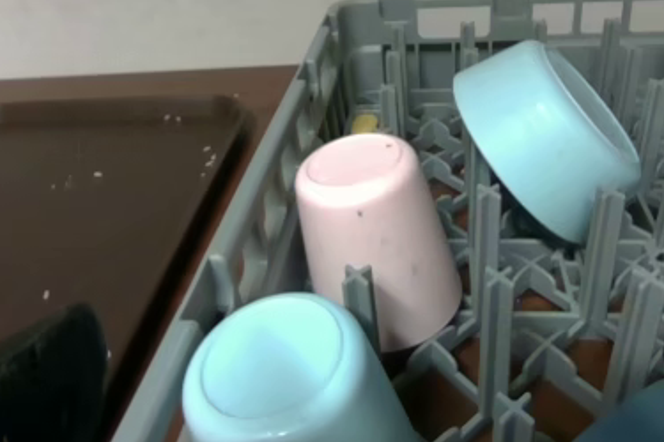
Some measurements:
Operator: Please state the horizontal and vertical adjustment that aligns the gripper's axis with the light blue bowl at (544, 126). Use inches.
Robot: The in-plane displacement from the gripper axis to the light blue bowl at (544, 126) amounts to 3.1 in to the right and 1.5 in down.
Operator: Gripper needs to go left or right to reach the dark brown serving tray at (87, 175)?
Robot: Should be left.
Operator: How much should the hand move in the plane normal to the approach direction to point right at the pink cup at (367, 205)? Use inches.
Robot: The in-plane displacement from the gripper axis to the pink cup at (367, 205) amounts to 0.2 in to the left and 2.1 in down.
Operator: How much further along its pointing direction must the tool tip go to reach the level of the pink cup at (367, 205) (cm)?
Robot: Close to 13.4 cm.
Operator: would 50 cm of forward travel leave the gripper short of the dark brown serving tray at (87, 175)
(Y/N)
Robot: N
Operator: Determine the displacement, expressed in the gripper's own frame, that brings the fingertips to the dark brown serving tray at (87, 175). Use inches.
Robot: You'd move 9.1 in to the left, 5.7 in down and 13.0 in forward.
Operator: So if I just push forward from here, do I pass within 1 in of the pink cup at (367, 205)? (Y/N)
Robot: N
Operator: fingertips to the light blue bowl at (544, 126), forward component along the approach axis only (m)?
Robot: Roughly 0.182 m.
